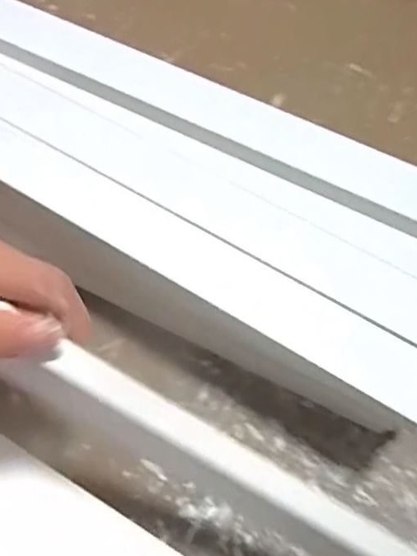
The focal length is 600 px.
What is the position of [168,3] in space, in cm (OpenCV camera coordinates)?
(-4.4, -29.2, 62.6)

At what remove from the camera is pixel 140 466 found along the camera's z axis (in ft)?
1.34

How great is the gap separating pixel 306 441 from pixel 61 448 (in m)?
0.17

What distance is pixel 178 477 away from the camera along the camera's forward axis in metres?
0.41

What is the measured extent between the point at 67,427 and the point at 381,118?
15.83 inches

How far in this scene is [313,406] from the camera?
44.4 centimetres

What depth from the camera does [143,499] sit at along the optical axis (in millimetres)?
403

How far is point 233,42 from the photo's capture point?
608 mm

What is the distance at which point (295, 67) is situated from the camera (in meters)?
0.60

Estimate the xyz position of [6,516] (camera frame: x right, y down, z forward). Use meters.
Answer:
(-0.119, 0.139, 0.344)

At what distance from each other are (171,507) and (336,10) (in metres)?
0.53

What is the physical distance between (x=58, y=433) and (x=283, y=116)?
0.879ft

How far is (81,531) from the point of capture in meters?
0.35

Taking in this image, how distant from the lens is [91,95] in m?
0.41

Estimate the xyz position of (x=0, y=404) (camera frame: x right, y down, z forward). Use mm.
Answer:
(-151, 91, 423)

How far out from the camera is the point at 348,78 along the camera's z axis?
602mm

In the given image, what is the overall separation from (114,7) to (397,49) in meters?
0.30
